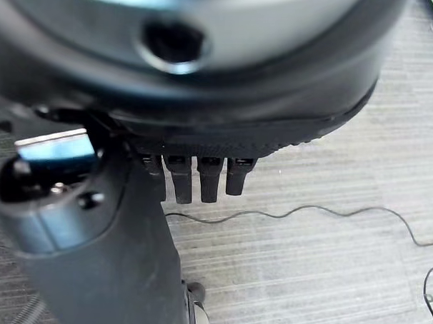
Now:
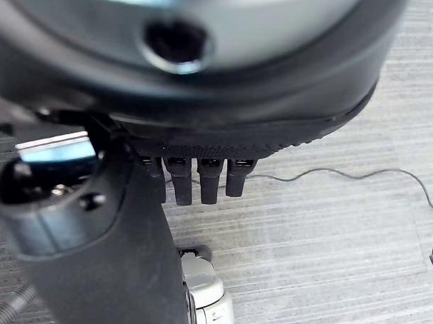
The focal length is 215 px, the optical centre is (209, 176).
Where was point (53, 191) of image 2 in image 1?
on the gripper
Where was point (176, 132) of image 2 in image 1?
on the gripper
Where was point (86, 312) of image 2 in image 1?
on the gripper
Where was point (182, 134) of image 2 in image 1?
on the gripper
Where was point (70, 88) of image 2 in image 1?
on the gripper
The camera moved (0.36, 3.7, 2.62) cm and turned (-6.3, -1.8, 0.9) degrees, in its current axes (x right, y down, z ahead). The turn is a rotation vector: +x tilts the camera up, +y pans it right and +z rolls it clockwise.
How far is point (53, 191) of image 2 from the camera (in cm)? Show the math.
Match in image 1: it moves with the camera, so can't triangulate
Estimated depth ≈ 5.6 cm
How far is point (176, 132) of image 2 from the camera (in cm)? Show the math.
Match in image 1: it moves with the camera, so can't triangulate
Estimated depth ≈ 7.0 cm
